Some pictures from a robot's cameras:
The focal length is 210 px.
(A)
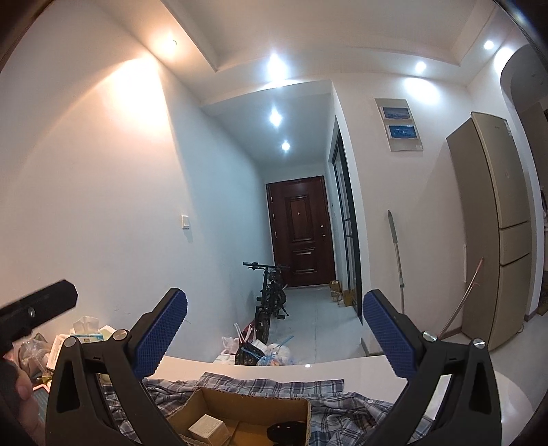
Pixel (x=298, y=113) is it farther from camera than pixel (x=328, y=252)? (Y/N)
N
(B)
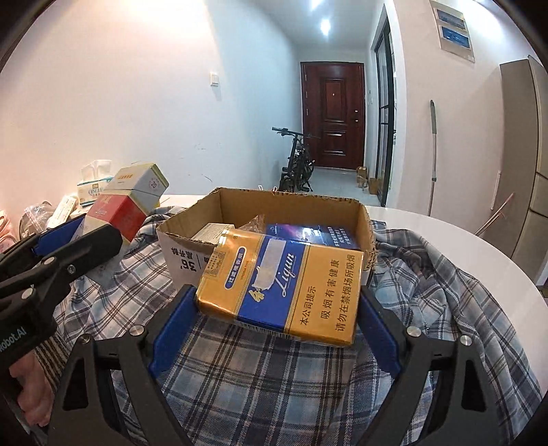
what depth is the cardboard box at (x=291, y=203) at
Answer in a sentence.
The estimated depth of the cardboard box at (x=291, y=203) from the camera is 27 centimeters.
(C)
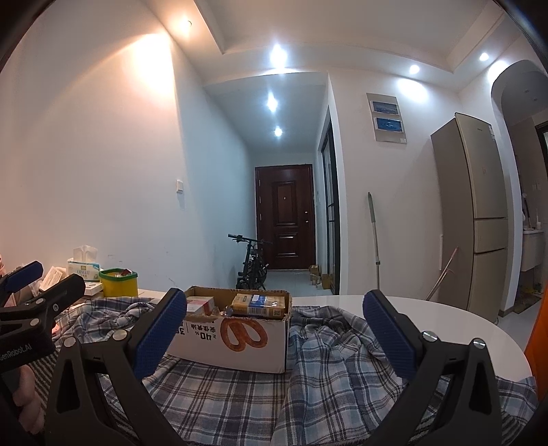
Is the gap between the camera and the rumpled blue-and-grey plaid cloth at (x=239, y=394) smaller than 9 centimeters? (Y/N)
N
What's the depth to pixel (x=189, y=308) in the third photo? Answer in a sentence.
The camera sees pixel (x=189, y=308) in the third photo at a depth of 32 centimeters.
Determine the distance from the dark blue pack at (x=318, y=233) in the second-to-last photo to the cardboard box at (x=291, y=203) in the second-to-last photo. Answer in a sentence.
The cardboard box at (x=291, y=203) in the second-to-last photo lies at a distance from the dark blue pack at (x=318, y=233) in the second-to-last photo of about 6 centimeters.
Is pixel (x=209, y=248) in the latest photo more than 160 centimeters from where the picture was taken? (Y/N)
Y
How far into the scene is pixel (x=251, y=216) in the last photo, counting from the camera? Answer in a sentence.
From the look of it, pixel (x=251, y=216) in the last photo is 394 centimeters from the camera.
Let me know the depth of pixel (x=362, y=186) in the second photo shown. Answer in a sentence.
The camera's distance to pixel (x=362, y=186) in the second photo shown comes out to 293 centimeters.
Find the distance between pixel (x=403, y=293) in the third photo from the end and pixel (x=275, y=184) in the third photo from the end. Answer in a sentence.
The segment joining pixel (x=403, y=293) in the third photo from the end and pixel (x=275, y=184) in the third photo from the end has a length of 340 centimeters.
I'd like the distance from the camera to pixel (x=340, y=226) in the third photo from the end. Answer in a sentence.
The camera is separated from pixel (x=340, y=226) in the third photo from the end by 328 centimeters.
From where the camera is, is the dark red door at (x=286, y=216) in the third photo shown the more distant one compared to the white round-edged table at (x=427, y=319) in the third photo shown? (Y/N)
Y
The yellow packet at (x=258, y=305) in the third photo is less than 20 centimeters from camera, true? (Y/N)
N
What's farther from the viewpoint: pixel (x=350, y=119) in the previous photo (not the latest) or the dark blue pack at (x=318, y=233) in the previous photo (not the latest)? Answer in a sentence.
Of pixel (x=350, y=119) in the previous photo (not the latest) and the dark blue pack at (x=318, y=233) in the previous photo (not the latest), the one with the larger depth is pixel (x=350, y=119) in the previous photo (not the latest).
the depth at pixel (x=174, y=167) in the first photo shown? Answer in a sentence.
The distance between the lens and pixel (x=174, y=167) in the first photo shown is 131 centimeters.
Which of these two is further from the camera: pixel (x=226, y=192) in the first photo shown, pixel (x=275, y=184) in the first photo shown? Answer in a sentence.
Between pixel (x=226, y=192) in the first photo shown and pixel (x=275, y=184) in the first photo shown, the object deeper in the scene is pixel (x=275, y=184) in the first photo shown.
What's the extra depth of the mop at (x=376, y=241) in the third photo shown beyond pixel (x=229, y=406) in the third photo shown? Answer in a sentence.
From the camera, the mop at (x=376, y=241) in the third photo shown is more distant than pixel (x=229, y=406) in the third photo shown by 130 centimeters.
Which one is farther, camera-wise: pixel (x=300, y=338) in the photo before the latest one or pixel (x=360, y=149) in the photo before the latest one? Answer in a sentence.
Of pixel (x=300, y=338) in the photo before the latest one and pixel (x=360, y=149) in the photo before the latest one, the one sitting further away is pixel (x=360, y=149) in the photo before the latest one.
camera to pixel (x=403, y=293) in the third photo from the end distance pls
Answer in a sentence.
The distance from the camera to pixel (x=403, y=293) in the third photo from the end is 127 centimeters.
